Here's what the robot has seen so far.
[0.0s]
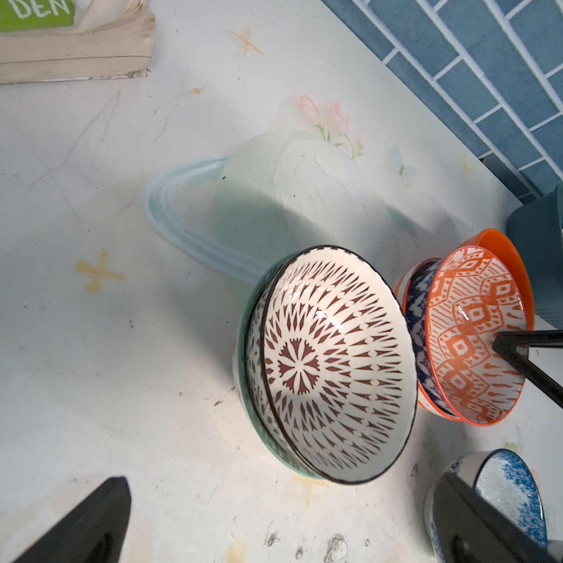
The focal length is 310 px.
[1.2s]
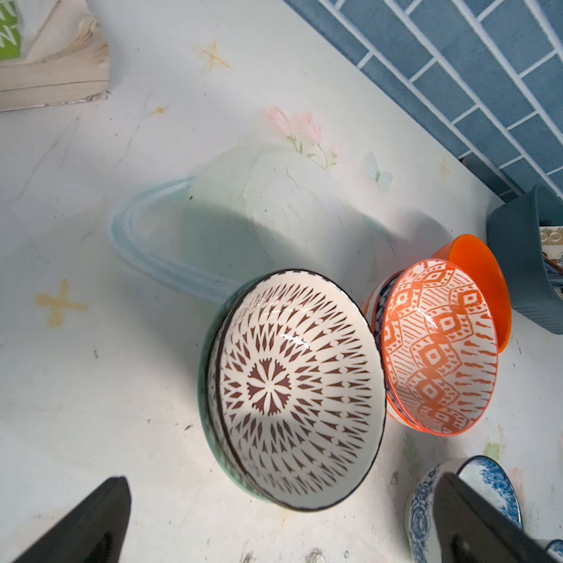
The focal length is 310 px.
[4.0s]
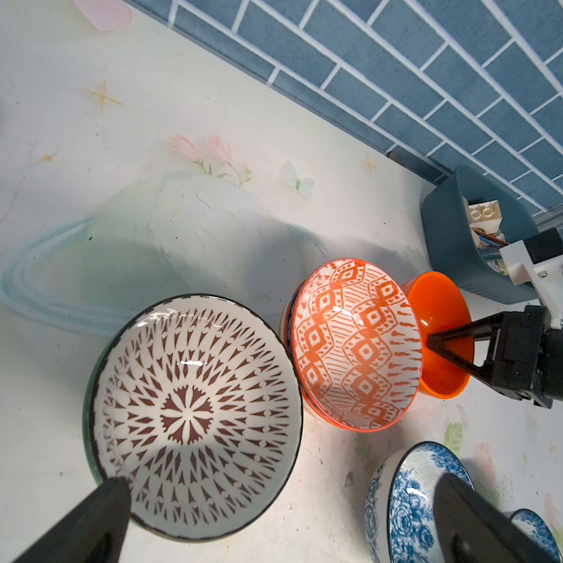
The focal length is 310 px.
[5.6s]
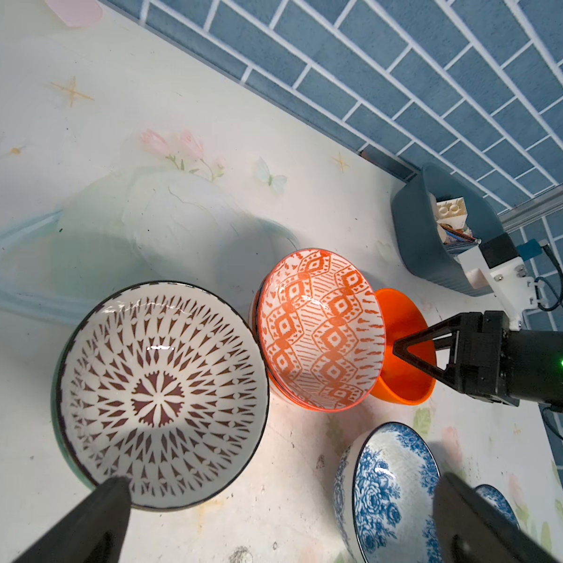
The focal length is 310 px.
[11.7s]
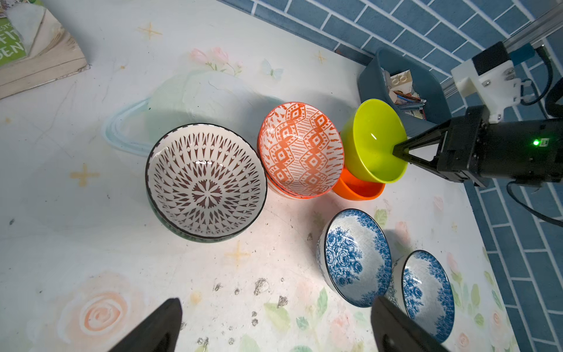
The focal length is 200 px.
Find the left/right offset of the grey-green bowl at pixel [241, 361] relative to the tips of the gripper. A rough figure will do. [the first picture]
2 cm to the left
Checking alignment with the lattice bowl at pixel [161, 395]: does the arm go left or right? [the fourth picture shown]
Left
